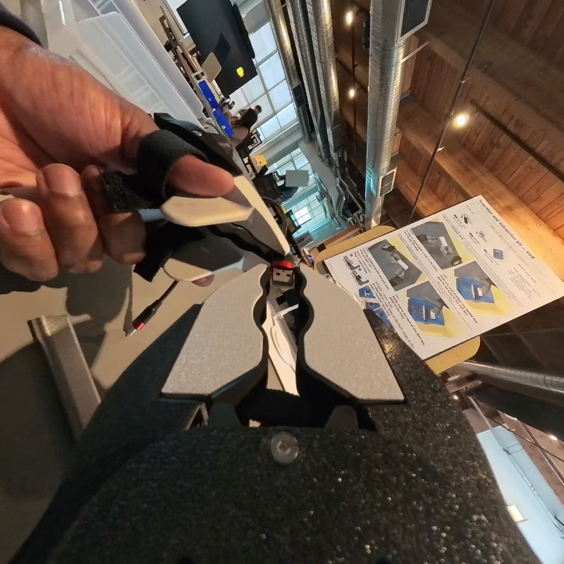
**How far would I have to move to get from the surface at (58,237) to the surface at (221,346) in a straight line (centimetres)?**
~10.6 centimetres

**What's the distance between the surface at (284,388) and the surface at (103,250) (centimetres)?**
~35.5 centimetres

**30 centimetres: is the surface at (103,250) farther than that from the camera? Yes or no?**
no

